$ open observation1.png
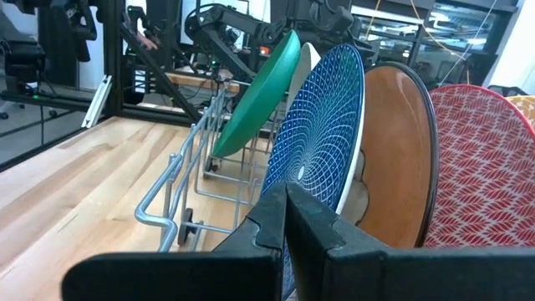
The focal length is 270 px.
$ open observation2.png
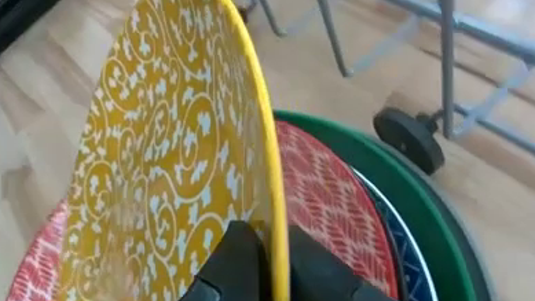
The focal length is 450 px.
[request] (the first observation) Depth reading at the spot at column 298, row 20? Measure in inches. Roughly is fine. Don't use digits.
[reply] Twenty-five inches.
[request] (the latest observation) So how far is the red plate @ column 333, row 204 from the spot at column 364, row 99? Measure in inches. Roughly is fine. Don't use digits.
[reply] Five inches.
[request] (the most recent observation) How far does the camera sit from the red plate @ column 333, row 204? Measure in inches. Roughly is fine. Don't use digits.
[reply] Eight inches.
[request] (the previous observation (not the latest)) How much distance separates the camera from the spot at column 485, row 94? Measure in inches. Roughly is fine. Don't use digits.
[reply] Eight inches.
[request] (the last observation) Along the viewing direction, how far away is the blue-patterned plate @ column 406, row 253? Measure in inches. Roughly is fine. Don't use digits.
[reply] Eight inches.
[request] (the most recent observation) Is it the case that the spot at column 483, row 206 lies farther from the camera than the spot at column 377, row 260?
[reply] Yes.
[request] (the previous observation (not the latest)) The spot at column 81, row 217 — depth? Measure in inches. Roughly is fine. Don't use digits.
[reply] Thirteen inches.
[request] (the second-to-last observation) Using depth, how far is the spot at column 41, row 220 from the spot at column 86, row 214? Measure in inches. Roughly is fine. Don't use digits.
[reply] Two inches.
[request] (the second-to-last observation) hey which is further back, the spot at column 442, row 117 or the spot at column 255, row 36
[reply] The spot at column 255, row 36.
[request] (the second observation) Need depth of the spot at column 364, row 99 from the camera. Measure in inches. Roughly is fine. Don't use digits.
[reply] Twelve inches.
